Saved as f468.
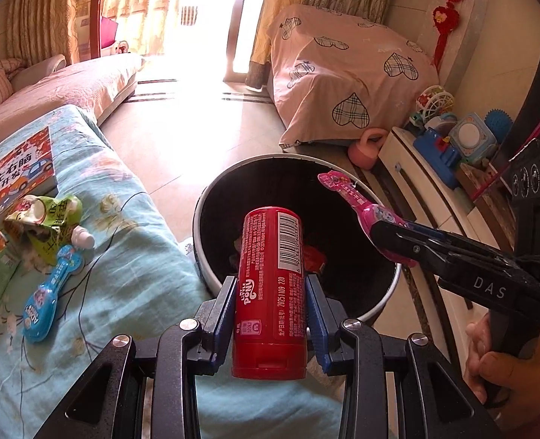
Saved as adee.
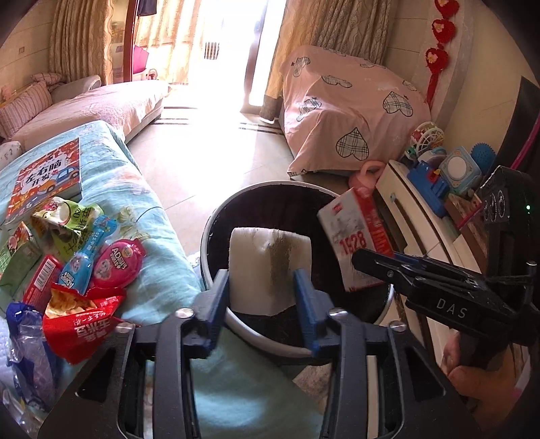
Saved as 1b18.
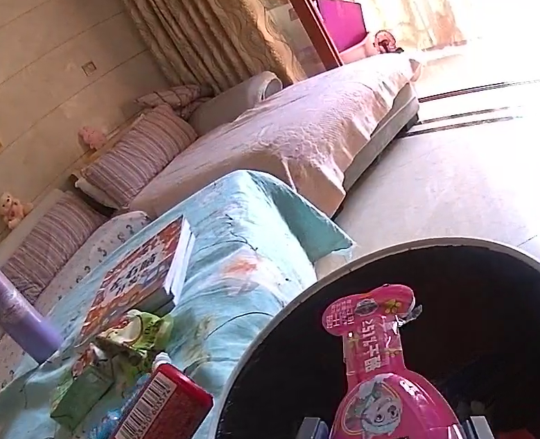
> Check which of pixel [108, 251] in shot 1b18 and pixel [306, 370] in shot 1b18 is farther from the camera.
pixel [108, 251] in shot 1b18
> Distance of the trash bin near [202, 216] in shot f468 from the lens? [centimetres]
19.6
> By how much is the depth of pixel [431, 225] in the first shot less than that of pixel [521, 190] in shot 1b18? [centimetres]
31.2
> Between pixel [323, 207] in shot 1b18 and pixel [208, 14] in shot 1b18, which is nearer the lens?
pixel [323, 207] in shot 1b18
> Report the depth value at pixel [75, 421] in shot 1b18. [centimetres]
39.0
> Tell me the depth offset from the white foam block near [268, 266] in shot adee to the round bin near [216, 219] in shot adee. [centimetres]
10.1
